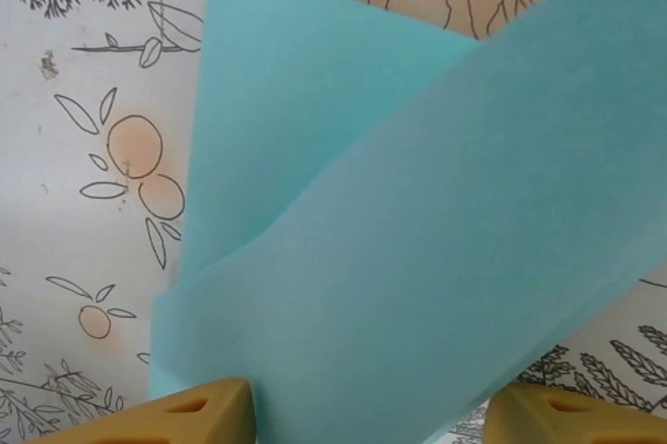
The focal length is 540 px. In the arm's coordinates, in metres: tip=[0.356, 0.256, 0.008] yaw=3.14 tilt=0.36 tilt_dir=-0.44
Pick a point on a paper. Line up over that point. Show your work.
Paper: pixel (577, 147)
Where the gripper would land: (379, 404)
Offset right in the image ≈ 0.027 m
Offset up in the image ≈ 0.047 m
Image right, in the arm's axes = (cos(yaw), sin(yaw)) = (cos(3.14), sin(3.14)) = (-1.000, 0.002)
Image up, in the arm's axes = (-sin(yaw), cos(yaw)) = (-0.002, -1.000)
Move = offset right * image right + offset up * image up = 0.027 * (-1.000, 0.002) + 0.047 * (-0.002, -1.000) = (-0.027, -0.047) m
New position = tip + move = (0.356, 0.256) + (-0.027, -0.047) = (0.329, 0.209) m
Distance to move = sqrt((-0.027)^2 + (-0.047)^2) = 0.054 m
Lined up to begin with (within 0.02 m)? 0.054 >= 0.02, so no
